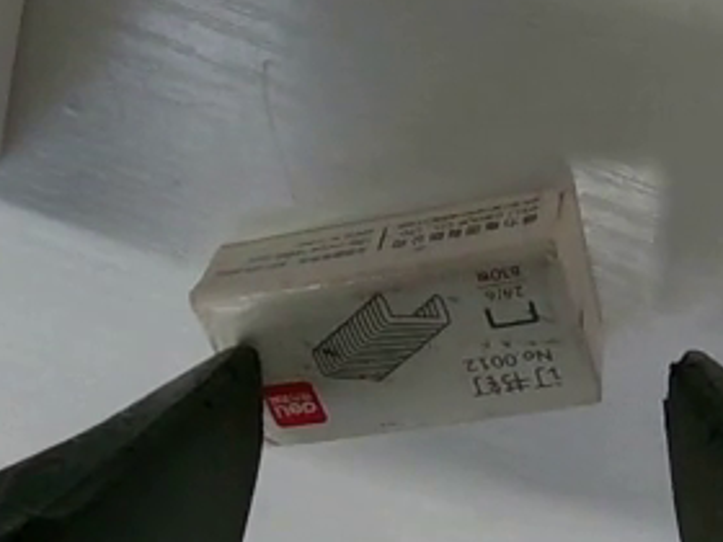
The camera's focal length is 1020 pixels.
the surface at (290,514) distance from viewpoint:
19.6 centimeters
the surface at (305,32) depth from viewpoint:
13.5 centimeters
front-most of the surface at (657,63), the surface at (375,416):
the surface at (657,63)
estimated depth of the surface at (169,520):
11.5 centimeters
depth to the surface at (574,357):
14.0 centimeters
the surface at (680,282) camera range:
14.8 centimeters
